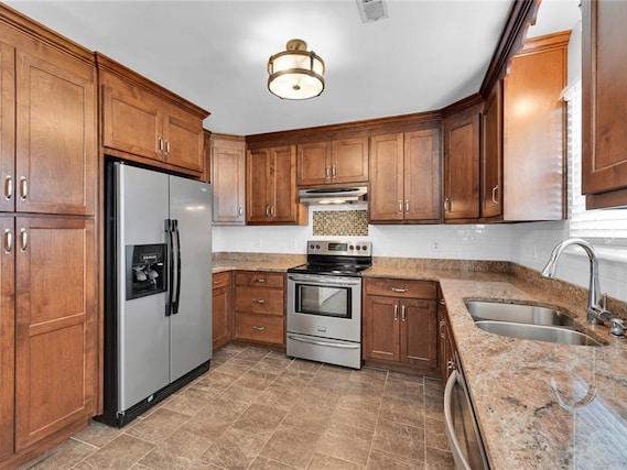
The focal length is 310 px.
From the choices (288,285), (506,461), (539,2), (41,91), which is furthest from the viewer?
(288,285)

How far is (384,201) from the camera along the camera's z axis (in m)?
3.14

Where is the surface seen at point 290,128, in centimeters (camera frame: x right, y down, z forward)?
(-26, -117, 335)

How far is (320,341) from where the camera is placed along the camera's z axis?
9.79 feet

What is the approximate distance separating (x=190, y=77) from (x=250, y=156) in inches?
57.1

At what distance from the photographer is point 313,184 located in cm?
337

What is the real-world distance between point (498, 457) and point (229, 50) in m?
2.15

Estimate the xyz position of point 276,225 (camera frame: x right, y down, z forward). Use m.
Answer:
(-0.45, -0.11, 3.58)

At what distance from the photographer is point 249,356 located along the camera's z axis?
3145 millimetres

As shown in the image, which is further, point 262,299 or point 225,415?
point 262,299

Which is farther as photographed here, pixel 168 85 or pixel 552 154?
pixel 168 85

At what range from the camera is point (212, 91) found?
2.41m

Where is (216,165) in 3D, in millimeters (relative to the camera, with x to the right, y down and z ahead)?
(-1113, -790, 3462)

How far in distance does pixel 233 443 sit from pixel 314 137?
2.83 m

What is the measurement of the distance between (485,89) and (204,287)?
2749 mm

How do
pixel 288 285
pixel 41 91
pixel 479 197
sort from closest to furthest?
pixel 41 91 < pixel 479 197 < pixel 288 285

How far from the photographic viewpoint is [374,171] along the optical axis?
317 cm

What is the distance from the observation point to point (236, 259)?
4.01 m

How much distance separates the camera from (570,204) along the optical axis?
1.80 meters

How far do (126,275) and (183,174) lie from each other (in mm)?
1048

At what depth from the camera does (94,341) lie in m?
1.92

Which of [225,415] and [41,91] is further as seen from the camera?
[225,415]

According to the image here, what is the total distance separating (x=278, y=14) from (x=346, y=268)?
2.35m
